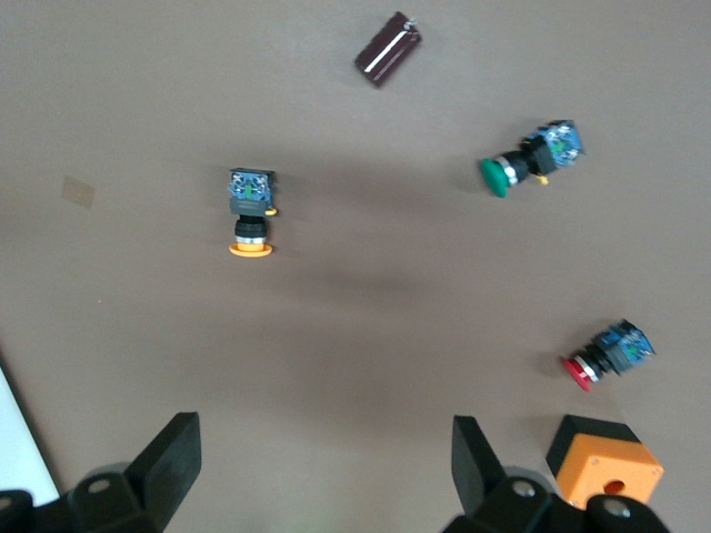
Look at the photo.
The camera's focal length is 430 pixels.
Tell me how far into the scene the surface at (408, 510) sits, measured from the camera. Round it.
54 centimeters
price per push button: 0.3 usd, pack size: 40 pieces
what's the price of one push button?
0.3 usd
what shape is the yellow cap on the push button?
round, like a flat disc
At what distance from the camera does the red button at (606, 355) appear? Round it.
43 centimeters
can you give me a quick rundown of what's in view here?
a few small parts are spread out on a plain greyish-beige surface. there are three push buttons with yellow, green and red caps, a shiny dark brown block-like piece near the top, and an orange and black box at the lower right. black gripper fingers poke in from the bottom edge.
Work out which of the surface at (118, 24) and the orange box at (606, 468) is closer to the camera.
The surface at (118, 24)
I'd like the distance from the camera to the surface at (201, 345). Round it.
47 centimeters
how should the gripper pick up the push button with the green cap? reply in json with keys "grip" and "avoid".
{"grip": "close gently around the black body behind the cap", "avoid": "squeezing hard or pressing on the green cap"}
